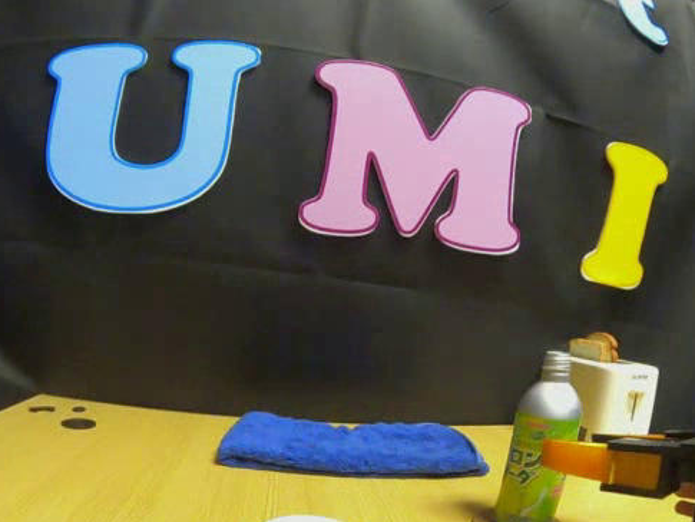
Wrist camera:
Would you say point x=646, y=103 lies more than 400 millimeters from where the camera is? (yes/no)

yes

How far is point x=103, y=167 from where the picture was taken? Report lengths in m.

0.597 meters

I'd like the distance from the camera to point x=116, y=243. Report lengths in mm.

619 millimeters

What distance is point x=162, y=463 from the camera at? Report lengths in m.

0.453 meters

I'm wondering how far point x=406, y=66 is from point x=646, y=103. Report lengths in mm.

576 millimeters

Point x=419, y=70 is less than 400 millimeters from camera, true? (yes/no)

no

